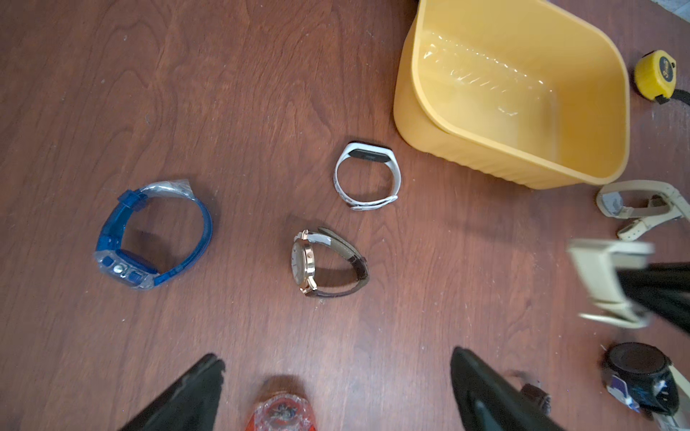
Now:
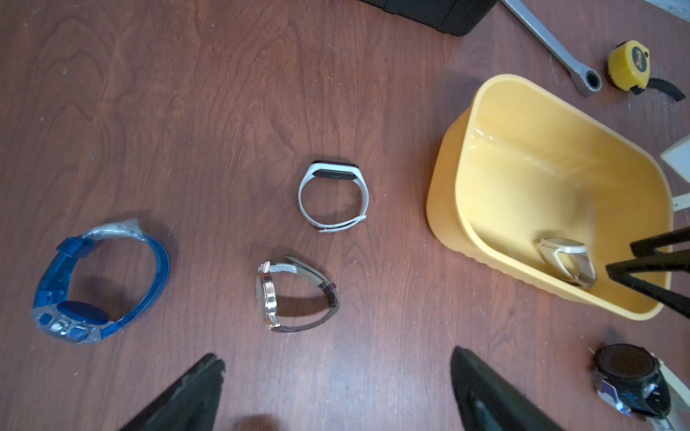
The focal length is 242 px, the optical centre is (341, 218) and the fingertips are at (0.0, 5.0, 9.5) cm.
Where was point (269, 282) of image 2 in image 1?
[308, 249]
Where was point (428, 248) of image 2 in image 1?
[452, 234]
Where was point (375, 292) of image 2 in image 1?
[400, 271]
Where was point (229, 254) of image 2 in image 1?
[267, 222]
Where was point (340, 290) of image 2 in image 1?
[368, 264]
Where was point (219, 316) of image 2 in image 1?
[255, 279]
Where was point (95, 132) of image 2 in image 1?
[150, 97]
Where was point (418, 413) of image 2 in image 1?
[434, 390]
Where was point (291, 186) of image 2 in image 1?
[327, 164]
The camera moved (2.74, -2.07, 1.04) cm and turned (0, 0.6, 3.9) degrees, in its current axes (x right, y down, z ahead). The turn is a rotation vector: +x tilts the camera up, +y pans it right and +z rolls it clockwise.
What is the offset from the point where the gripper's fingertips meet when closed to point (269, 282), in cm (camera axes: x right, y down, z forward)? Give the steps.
In image 1: (308, 249)
Lens distortion: small
Without the rotation = (308, 249) rotated by (0, -0.6, -3.9) degrees = (308, 251)
Shift in x = 308 − 269 = 39 px
Pixels from centre = 308 − 341 = -33 px
Depth = (focal length × move right − pixels from centre × move ahead) ÷ shift = (242 × 2.74 − (-33) × 1.04) ÷ 39 = (663.08 − (-34.32)) ÷ 39 = 697.4 ÷ 39 = 17.9 cm
Right of the camera ≈ -5.3 cm
Down from the camera ≈ 4.4 cm
Offset = (right, down, depth) − fingertips = (-5.3, 4.4, 17.9) − (0.0, 5.0, 9.5) = (-5.3, -0.6, 8.4) cm
Is that point where the fingertips would close? no
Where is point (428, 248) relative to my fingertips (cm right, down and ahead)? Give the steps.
In image 1: (452, 234)
Lens distortion: small
Without the rotation = (452, 234) rotated by (0, -0.6, -3.9) degrees = (450, 226)
Shift in x = 450 − 428 = 22 px
Pixels from centre = 450 − 341 = 109 px
Depth = (focal length × move right − pixels from centre × move ahead) ÷ shift = (242 × 2.74 − 109 × 1.04) ÷ 22 = (663.08 − 113.36) ÷ 22 = 549.72 ÷ 22 = 25.0 cm
Right of the camera ≈ 9.1 cm
Down from the camera ≈ 2.8 cm
Offset = (right, down, depth) − fingertips = (9.1, 2.8, 25.0) − (0.0, 5.0, 9.5) = (9.1, -2.2, 15.5) cm
Is that point where the fingertips would close? no
